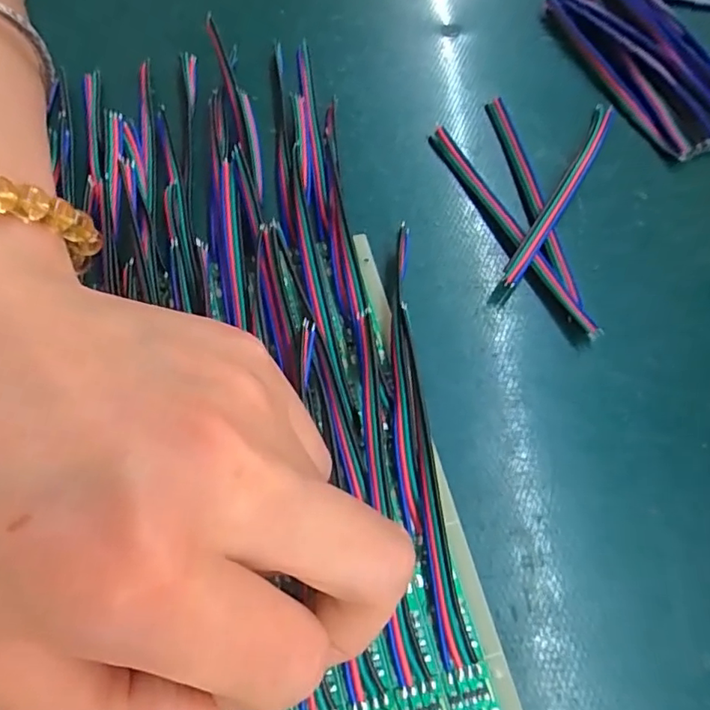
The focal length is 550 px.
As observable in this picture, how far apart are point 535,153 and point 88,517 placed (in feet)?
0.62

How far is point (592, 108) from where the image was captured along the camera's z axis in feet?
0.69

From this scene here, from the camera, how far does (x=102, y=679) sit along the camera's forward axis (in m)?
0.10

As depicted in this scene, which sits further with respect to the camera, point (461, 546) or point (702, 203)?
point (702, 203)

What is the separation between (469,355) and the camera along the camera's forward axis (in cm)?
16.9

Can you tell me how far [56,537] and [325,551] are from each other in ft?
0.15

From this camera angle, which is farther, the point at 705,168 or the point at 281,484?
the point at 705,168

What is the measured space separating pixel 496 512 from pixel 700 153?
0.16 m

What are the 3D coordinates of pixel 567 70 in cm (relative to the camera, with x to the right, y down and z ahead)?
(8.5, -11.4, 21.9)

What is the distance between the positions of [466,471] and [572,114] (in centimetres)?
14.4

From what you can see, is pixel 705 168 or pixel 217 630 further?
pixel 705 168

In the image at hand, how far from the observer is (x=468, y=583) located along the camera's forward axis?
143 mm

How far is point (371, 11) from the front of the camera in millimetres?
686

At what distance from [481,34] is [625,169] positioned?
85 millimetres

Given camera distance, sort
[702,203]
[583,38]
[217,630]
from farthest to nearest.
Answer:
[583,38] > [702,203] > [217,630]

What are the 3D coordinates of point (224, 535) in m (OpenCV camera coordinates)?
(-0.021, 0.029, 0.088)

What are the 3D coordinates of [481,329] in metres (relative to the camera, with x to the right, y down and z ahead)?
(0.040, -0.008, 0.173)

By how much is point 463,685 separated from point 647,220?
0.16 m

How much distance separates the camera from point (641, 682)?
0.14m

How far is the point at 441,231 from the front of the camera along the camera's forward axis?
186 millimetres

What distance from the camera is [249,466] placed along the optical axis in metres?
0.09

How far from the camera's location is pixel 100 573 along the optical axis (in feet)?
0.25

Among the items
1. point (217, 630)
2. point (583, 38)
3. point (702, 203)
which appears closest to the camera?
point (217, 630)
